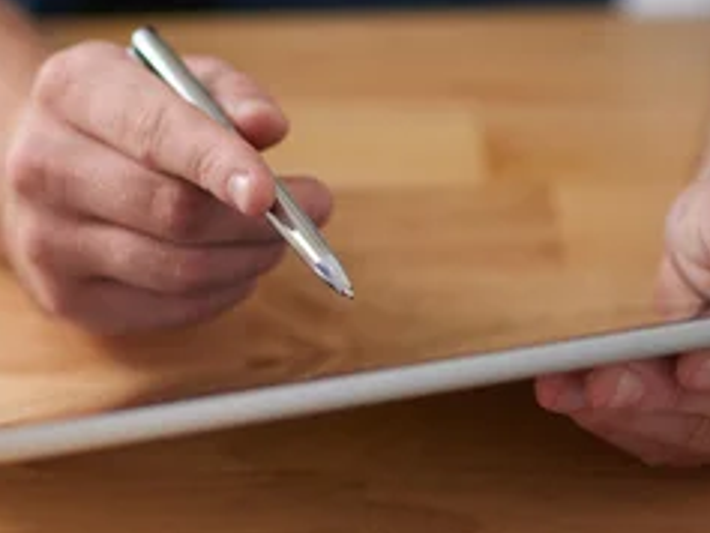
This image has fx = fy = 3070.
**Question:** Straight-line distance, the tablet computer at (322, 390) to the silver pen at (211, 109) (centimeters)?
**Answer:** About 10.5 centimeters, straight-line.

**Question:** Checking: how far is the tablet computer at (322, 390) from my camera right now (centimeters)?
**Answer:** The camera is 73.9 centimeters from the tablet computer at (322, 390).

